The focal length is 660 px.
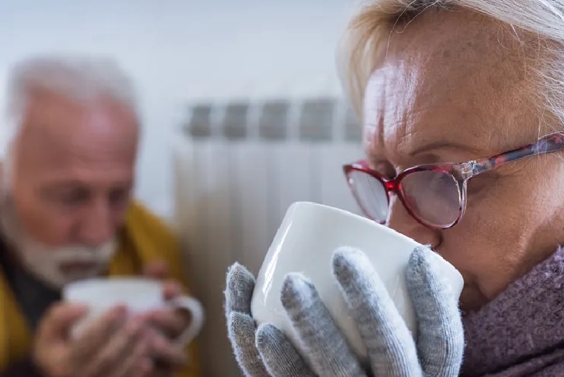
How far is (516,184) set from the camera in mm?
603

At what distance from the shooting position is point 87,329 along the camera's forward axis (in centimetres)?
108

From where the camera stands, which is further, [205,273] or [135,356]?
[205,273]

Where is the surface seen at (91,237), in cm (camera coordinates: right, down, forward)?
(-36, 9, 128)

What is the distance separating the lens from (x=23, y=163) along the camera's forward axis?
1284 millimetres

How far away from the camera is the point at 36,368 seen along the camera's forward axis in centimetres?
115

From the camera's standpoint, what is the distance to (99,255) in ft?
4.33

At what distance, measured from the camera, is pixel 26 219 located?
1299mm

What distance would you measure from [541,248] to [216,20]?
1.11 m

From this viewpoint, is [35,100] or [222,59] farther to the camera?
[222,59]

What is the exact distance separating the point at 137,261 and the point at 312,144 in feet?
1.64

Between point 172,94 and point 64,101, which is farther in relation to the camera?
point 172,94

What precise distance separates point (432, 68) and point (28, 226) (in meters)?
0.95

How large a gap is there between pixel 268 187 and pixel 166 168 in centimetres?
58

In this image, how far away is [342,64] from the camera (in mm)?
865

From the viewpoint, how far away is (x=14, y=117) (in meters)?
1.30

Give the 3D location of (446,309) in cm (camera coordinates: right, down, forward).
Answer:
(12, 9, 50)

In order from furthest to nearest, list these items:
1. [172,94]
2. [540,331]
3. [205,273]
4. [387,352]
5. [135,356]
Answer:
[172,94] > [205,273] > [135,356] > [540,331] > [387,352]

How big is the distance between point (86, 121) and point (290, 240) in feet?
2.75

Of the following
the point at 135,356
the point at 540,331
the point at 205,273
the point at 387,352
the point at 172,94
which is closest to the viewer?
the point at 387,352

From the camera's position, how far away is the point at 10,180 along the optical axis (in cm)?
131

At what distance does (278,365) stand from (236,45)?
1.09 meters

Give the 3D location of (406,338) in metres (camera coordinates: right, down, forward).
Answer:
(0.09, 0.11, 0.48)
